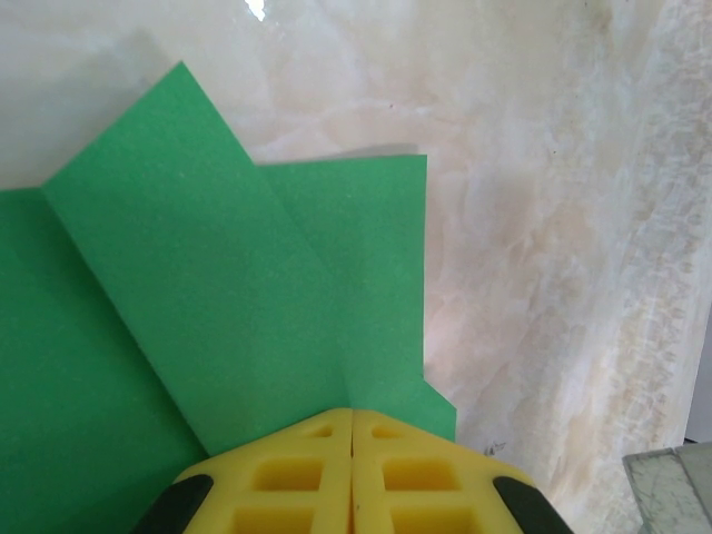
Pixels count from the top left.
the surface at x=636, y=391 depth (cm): 28.4
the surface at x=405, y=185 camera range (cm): 9.2
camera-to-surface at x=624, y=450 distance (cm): 28.7
